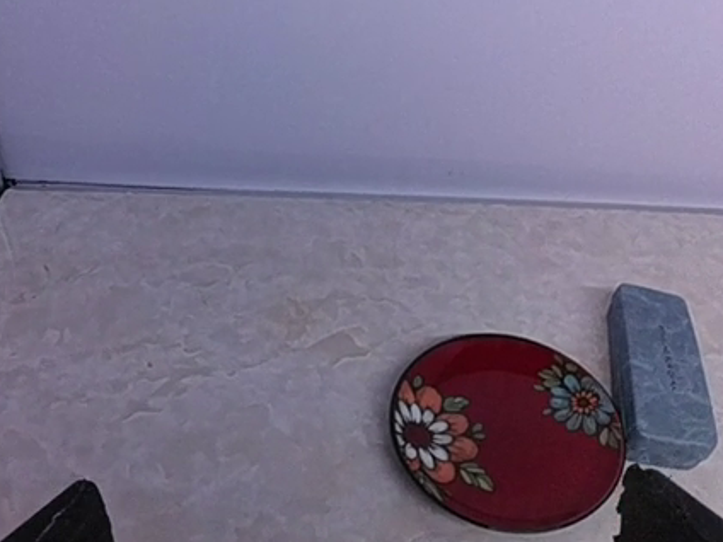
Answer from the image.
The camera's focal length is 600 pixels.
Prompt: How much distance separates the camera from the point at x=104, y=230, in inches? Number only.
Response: 19.9

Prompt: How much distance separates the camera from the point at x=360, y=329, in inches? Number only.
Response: 17.8

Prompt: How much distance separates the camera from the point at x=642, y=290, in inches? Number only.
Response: 18.3

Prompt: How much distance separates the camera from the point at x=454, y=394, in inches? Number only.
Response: 15.9

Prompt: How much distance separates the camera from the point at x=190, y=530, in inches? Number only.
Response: 12.4

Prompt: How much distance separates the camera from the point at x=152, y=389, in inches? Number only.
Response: 15.2

